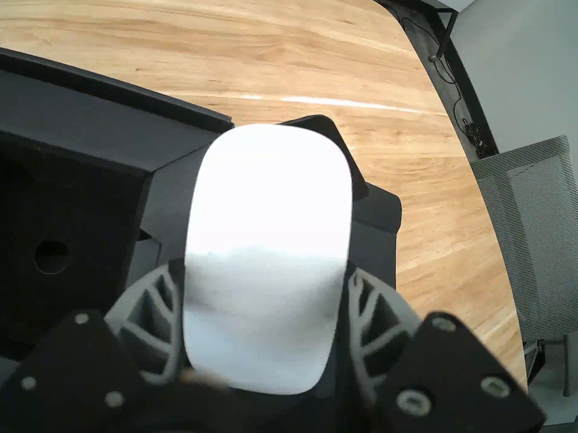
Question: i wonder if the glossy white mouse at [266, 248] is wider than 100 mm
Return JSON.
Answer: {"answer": false}

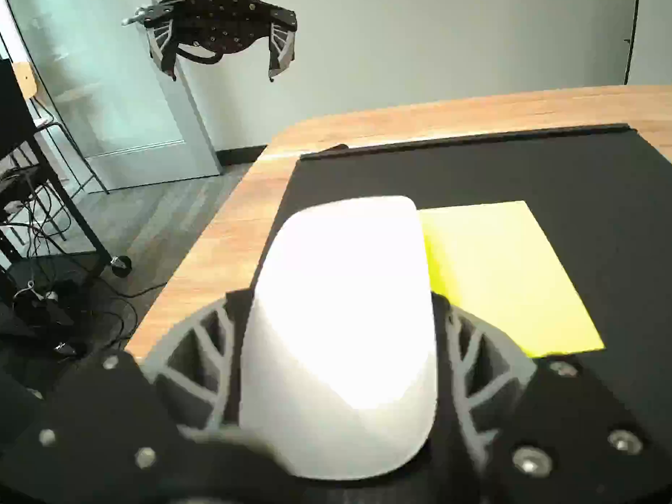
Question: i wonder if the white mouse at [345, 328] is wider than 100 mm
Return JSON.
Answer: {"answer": false}

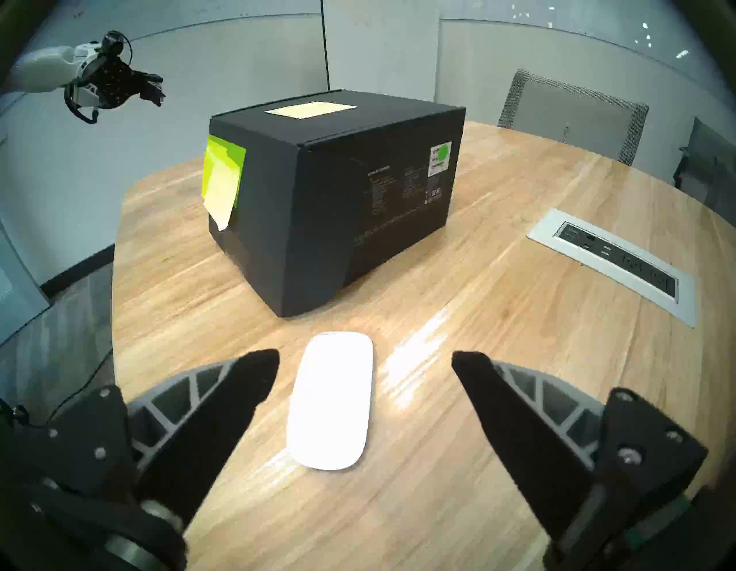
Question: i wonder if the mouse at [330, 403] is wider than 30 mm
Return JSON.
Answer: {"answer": true}

